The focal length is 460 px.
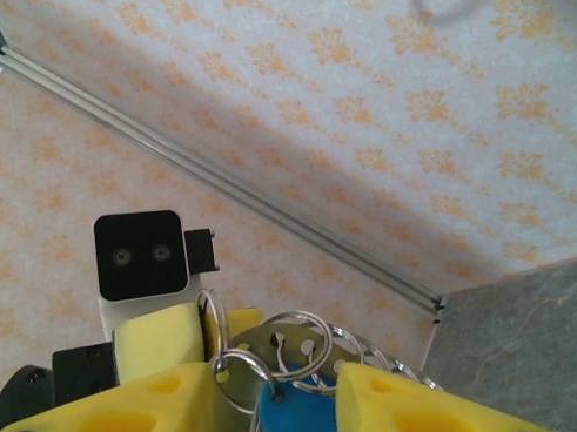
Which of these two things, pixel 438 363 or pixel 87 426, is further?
pixel 438 363

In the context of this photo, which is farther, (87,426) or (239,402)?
(239,402)

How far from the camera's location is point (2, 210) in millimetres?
768

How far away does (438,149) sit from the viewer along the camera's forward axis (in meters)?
0.55

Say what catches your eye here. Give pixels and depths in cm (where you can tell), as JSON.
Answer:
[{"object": "keyring", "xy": [214, 311]}, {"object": "blue-headed key", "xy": [303, 426], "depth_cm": 12.2}]

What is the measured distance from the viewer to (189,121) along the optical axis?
766 mm

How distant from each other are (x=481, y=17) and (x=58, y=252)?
71.5cm

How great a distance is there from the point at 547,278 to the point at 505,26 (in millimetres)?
382

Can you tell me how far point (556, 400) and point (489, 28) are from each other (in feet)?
1.30

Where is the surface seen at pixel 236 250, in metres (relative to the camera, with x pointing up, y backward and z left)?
(-0.064, -0.854, 0.097)

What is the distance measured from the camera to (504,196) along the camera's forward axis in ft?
1.86

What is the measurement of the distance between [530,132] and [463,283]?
412 millimetres

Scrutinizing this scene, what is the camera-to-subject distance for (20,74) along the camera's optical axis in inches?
32.65

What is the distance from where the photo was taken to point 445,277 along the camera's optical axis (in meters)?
0.83

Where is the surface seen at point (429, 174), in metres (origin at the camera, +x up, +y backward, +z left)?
(0.054, -0.600, -0.182)

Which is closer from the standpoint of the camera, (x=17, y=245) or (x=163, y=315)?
(x=163, y=315)

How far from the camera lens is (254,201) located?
2.851 feet

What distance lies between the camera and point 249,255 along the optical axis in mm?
857
